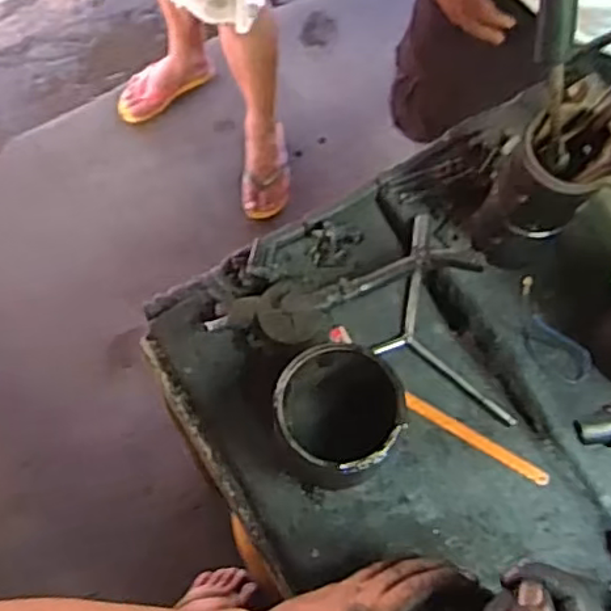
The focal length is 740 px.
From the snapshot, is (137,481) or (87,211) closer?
(137,481)

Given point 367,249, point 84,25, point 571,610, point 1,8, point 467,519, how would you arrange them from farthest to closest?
point 1,8, point 84,25, point 367,249, point 467,519, point 571,610

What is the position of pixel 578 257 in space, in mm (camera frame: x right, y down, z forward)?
(294, -50, 811)

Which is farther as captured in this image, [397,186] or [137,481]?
[137,481]

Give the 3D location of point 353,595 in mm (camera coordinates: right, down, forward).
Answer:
(36, 219, 543)

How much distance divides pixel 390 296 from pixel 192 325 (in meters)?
0.20

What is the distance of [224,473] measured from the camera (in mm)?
730

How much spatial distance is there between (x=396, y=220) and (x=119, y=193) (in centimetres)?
112.9

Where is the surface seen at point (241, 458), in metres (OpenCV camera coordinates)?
(-0.063, 0.153, 0.729)

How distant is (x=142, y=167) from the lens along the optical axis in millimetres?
1805

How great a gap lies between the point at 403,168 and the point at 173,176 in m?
1.06

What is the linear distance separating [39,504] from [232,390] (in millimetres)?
961

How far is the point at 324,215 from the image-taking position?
79.3 centimetres

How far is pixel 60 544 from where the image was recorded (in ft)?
4.89

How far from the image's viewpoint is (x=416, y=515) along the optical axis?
0.70 meters

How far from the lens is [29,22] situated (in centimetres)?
235.1

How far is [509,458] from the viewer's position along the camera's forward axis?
0.72 m

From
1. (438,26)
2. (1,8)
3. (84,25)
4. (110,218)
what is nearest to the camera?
(438,26)

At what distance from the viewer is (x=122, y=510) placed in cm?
152.8

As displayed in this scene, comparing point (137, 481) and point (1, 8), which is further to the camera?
point (1, 8)

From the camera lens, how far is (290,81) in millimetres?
1975

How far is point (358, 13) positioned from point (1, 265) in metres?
1.04

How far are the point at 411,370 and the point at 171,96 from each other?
49.42 inches
